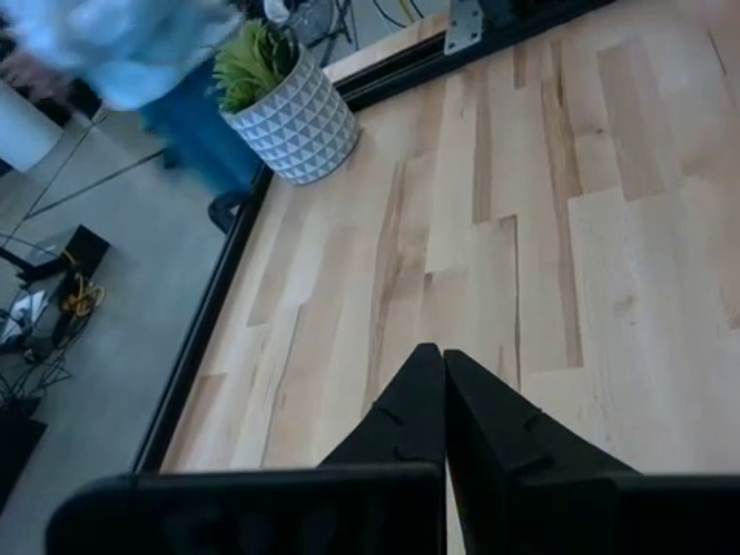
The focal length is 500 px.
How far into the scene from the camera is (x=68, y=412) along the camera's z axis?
245.7cm

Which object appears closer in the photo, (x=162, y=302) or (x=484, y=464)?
(x=484, y=464)

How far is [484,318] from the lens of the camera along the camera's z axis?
0.389 m

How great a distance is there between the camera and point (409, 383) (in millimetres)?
86

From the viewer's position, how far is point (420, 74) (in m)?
0.648

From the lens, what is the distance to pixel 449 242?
45.9 centimetres

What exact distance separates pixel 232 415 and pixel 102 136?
5.502 m

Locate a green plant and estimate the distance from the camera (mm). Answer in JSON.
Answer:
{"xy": [282, 100], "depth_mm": 587}

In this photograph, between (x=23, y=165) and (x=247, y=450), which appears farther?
(x=23, y=165)

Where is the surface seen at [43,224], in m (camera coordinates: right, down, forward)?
(-2.753, -0.449, 4.383)

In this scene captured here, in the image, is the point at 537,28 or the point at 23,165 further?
the point at 23,165

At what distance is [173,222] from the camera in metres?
3.088

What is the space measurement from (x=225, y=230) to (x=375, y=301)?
33.0 centimetres

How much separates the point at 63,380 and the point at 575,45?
2916mm

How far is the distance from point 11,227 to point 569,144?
18.517 feet

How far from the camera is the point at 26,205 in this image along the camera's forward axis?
16.355 ft

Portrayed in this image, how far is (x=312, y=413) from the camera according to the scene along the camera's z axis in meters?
0.432

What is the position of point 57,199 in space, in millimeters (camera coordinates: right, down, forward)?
(-2784, -695, 4625)
